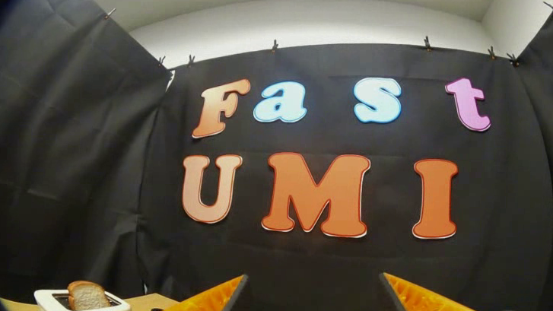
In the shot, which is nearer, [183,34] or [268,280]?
[268,280]

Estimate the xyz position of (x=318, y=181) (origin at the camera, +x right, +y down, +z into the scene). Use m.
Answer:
(0.154, 0.110, 0.915)

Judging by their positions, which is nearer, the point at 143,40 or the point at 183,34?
the point at 183,34

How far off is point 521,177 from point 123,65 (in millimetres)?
2218

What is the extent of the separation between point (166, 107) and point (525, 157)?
6.444 ft

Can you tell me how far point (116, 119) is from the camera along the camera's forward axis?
1196 mm

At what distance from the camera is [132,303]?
0.635 meters

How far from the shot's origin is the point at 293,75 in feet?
4.091

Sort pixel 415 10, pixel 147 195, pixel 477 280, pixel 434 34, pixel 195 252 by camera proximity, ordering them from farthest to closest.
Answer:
pixel 415 10 > pixel 434 34 > pixel 147 195 > pixel 195 252 > pixel 477 280

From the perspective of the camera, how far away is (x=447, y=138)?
842 mm

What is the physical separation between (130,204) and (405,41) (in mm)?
2294

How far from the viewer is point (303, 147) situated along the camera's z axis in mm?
1007

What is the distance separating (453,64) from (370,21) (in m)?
1.137

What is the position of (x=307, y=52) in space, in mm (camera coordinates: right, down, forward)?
(154, -684, 1315)

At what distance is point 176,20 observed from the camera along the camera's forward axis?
262.8 cm

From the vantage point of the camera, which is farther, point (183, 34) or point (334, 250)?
point (183, 34)

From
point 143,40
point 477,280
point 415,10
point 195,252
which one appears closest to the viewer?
point 477,280

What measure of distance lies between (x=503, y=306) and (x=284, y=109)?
137.4cm

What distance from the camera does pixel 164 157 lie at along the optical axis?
4.196 ft

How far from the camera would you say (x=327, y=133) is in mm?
1007

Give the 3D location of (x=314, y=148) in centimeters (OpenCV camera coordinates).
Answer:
(15.0, -3.2, 99.0)

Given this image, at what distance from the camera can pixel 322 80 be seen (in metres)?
1.173

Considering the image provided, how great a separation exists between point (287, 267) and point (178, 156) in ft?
2.751
